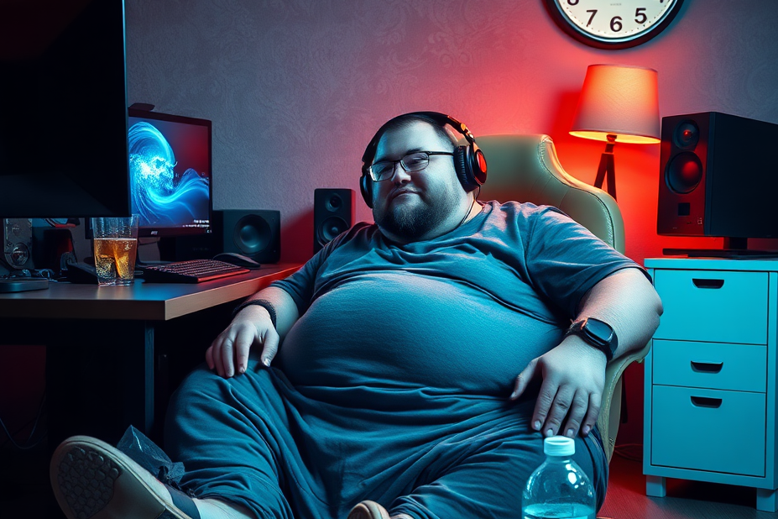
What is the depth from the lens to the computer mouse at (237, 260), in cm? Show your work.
Opposite edges: (215, 255), (260, 267)
Actual size parallel to the image plane ~ 12.7 cm
Size in pixels = sqrt((260 - 215)**2 + (267 - 255)**2) = 47 px
Focal length ~ 830 px
Distance = focal length * actual size / size in pixels = 830 * 12.7 / 47 = 224.3 cm
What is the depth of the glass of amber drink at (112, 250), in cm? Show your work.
Opposite edges: (115, 217), (115, 284)
Actual size parallel to the image plane ~ 13.8 cm
Size in pixels = 284 - 217 = 67 px
Distance = focal length * actual size / size in pixels = 830 * 13.8 / 67 = 171.0 cm
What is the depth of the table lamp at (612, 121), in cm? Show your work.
Opposite edges: (649, 68), (614, 198)
Actual size parallel to the image plane ~ 38.3 cm
Size in pixels = sqrt((649 - 614)**2 + (198 - 68)**2) = 135 px
Distance = focal length * actual size / size in pixels = 830 * 38.3 / 135 = 235.5 cm
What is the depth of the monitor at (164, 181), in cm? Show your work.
Opposite edges: (168, 114), (171, 234)
Actual size parallel to the image plane ~ 33.0 cm
Size in pixels = sqrt((171 - 168)**2 + (234 - 114)**2) = 120 px
Distance = focal length * actual size / size in pixels = 830 * 33.0 / 120 = 228.2 cm
